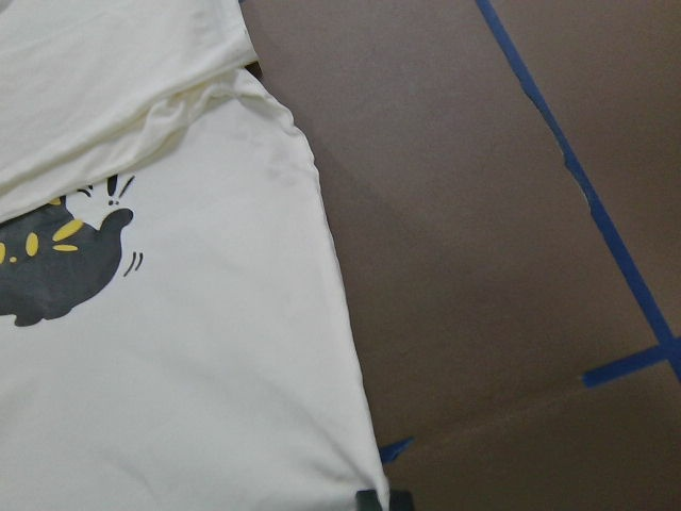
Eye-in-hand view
### Depth-wise, pixel (439,174) or pixel (532,456): which comes first?
Closer: pixel (532,456)

### Work out how far pixel (644,275) is from the camera's viewpoint. Report lengths in centimetres.
Approximately 32.9 cm.

### Between pixel (88,381) and pixel (277,93), what's closest to the camera?
Pixel (88,381) sits closer.

### What's the camera depth reading for pixel (553,427)? Report lengths in centimetres.
Close to 31.5 cm.

### Need depth of pixel (564,168) from the camera. Report lengths in centimetres.
It's roughly 35.9 cm from the lens.

### Not the pixel distance, the real one: how far is pixel (277,93) from pixel (532,456)? Report lengths in centimetres.
The distance is about 33.0 cm.

